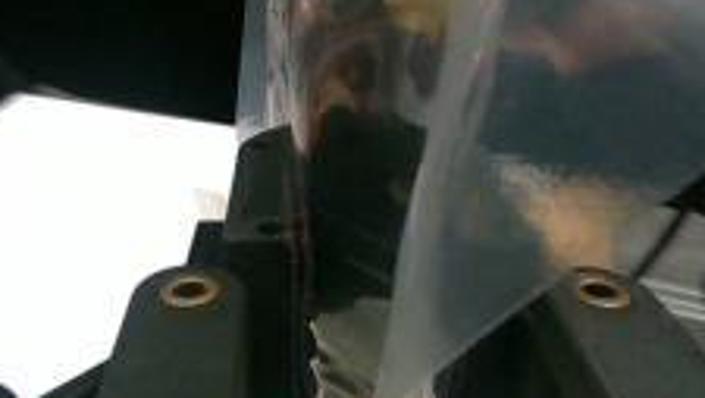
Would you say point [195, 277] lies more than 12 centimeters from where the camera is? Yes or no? No
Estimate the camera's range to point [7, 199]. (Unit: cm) Looks like 52.0 centimeters.
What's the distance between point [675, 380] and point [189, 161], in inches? My estimate is 21.9 inches.
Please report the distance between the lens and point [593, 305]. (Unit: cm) The depth is 7.5 centimeters.
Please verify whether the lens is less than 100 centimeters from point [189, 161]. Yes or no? Yes
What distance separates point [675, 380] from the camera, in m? Depth: 0.065 meters.
